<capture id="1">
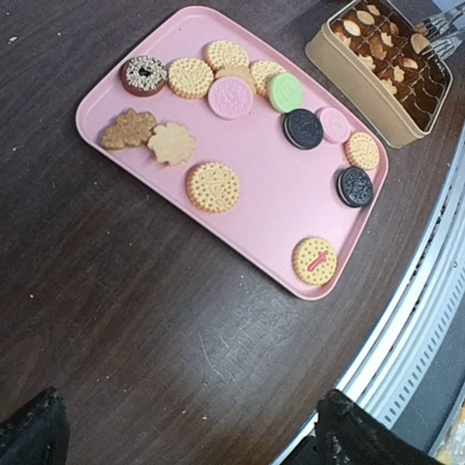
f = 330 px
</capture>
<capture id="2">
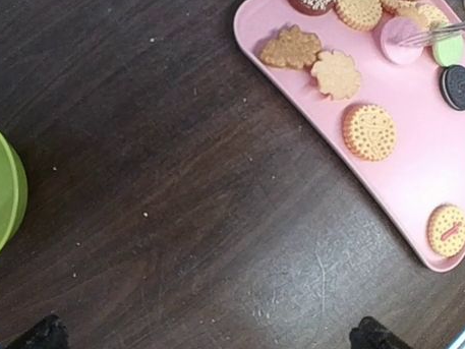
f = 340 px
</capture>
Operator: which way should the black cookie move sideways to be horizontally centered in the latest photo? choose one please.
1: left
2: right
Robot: 1: left
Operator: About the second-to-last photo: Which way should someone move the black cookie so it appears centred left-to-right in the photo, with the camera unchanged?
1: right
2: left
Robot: 2: left
